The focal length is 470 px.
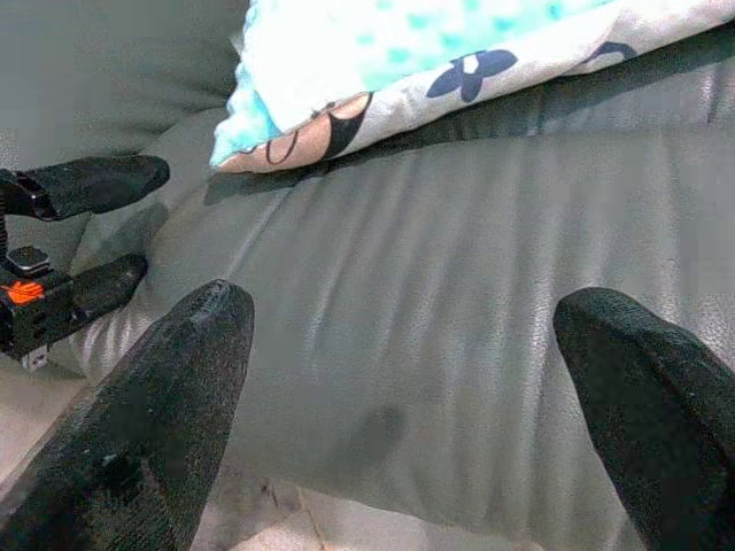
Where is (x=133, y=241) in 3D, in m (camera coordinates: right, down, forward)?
(-0.149, -0.020, 0.294)

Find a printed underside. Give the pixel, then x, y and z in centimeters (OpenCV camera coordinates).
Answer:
(482, 75), at (6.1, -10.2, 23.5)

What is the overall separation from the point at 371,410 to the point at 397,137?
0.162 m

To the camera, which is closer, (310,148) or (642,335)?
(642,335)

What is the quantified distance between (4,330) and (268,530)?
0.550 m

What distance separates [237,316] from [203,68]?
0.398 m

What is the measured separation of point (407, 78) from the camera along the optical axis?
0.749ft

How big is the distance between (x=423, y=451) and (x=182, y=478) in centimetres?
15.2

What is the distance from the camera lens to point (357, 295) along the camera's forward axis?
0.214 m

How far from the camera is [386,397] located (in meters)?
0.201

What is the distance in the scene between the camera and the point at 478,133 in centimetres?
28.3

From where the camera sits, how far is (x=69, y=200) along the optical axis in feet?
0.704

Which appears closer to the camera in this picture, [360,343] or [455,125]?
[360,343]

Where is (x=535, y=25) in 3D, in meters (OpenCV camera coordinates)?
(0.085, -0.122, 0.225)

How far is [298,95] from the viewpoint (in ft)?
0.735

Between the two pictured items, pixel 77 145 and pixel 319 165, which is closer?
pixel 319 165

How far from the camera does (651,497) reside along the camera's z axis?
7.1 cm

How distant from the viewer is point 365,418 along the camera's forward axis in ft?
0.685
